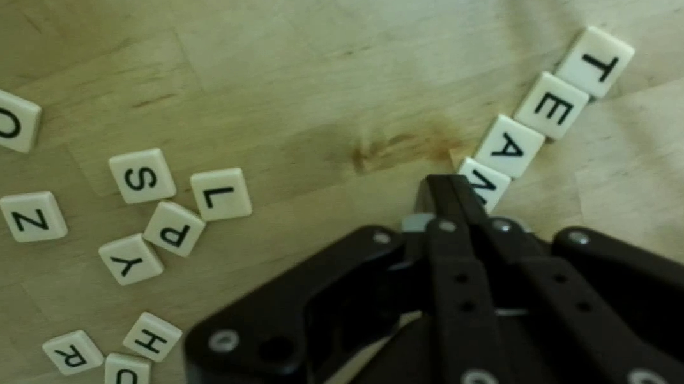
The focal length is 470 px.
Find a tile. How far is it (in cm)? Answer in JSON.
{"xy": [550, 108], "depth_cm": 16.1}
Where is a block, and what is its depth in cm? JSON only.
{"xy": [596, 60], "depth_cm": 15.6}
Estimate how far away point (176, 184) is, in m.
0.174
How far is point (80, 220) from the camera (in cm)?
18.1
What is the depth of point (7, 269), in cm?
18.9
